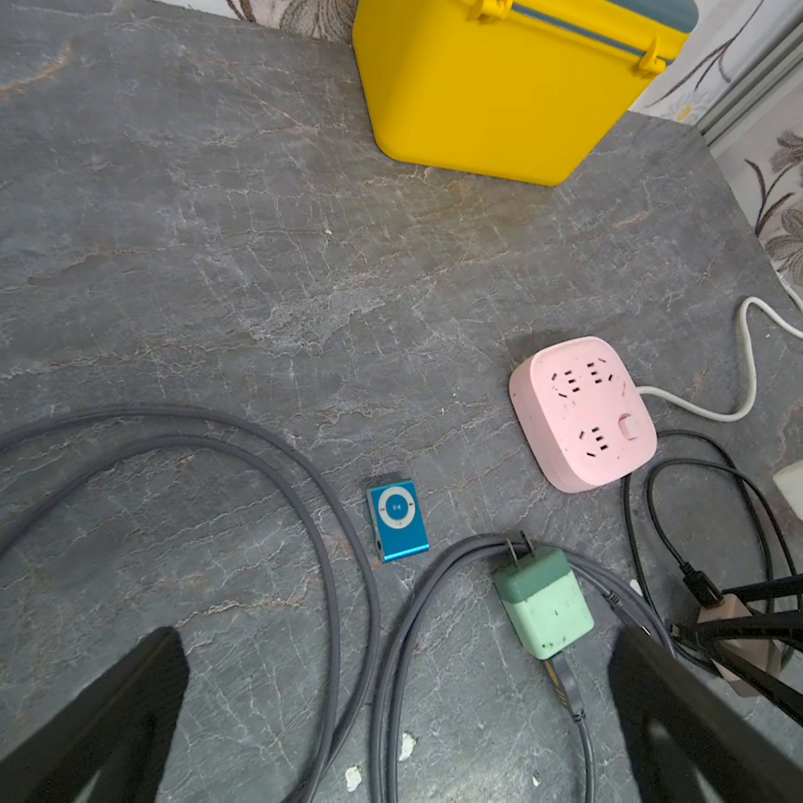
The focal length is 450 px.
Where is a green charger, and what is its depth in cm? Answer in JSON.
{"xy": [540, 592], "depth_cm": 25.6}
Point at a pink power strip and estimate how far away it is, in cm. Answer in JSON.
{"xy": [576, 399], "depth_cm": 31.9}
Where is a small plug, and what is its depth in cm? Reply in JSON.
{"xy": [700, 587], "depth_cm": 31.8}
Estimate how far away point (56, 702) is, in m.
0.186
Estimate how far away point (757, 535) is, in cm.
39.0
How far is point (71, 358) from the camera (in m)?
0.234
